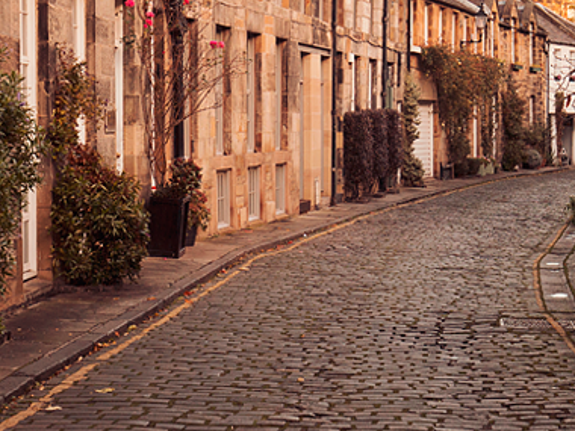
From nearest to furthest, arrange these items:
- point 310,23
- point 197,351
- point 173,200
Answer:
point 197,351 → point 173,200 → point 310,23

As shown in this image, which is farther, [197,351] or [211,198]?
[211,198]

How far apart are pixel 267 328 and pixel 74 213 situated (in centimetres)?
297

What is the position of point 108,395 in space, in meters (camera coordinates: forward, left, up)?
(8.14, 1.25, -1.25)

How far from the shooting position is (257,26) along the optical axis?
2246 centimetres

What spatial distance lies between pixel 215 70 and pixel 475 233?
18.3ft

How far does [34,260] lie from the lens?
1255 centimetres

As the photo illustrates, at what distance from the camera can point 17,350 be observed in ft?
30.9

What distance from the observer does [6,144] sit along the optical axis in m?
9.52

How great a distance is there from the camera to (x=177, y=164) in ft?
55.5

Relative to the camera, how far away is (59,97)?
42.2ft

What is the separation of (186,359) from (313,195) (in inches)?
694

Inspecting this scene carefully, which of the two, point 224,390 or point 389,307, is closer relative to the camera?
point 224,390

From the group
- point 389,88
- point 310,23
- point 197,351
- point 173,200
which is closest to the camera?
point 197,351

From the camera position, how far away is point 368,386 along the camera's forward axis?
860 centimetres

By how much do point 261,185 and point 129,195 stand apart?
10.2m

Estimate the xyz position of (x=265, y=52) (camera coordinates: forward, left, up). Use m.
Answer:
(23.05, 0.44, 3.24)

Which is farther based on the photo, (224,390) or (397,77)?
(397,77)

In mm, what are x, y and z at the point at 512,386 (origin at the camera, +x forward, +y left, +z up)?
(8729, -1644, -1250)

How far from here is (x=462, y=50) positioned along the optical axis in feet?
137

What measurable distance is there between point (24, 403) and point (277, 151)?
16442 mm

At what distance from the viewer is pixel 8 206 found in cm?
963

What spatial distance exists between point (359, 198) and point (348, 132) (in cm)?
176
